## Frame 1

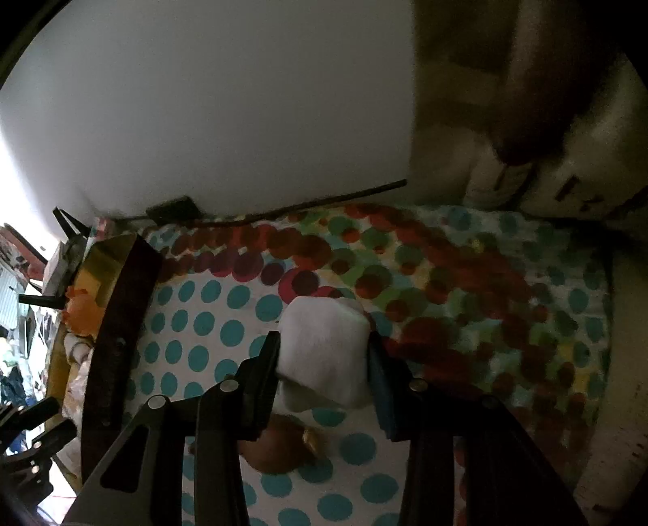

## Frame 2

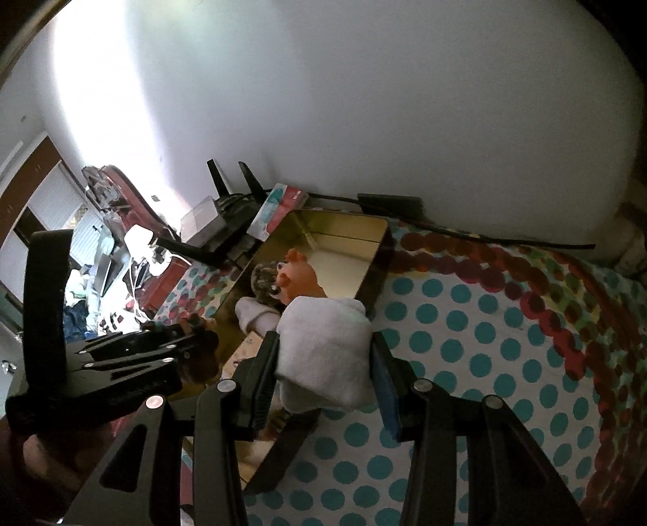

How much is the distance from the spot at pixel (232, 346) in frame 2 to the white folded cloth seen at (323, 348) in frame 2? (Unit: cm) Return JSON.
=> {"result_cm": 24.1}
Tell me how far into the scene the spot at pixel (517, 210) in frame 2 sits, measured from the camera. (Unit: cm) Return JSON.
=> {"result_cm": 23.0}
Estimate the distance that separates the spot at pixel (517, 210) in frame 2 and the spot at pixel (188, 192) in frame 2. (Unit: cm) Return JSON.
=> {"result_cm": 80.4}
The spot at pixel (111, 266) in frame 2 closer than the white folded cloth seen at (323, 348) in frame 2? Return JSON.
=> {"result": false}
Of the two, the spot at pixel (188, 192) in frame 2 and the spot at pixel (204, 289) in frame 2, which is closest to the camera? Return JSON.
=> {"result": "spot at pixel (204, 289) in frame 2"}
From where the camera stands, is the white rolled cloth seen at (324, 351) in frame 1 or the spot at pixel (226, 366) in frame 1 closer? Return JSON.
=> {"result": "white rolled cloth seen at (324, 351) in frame 1"}
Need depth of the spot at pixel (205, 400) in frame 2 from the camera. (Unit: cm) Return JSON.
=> {"result_cm": 6.8}
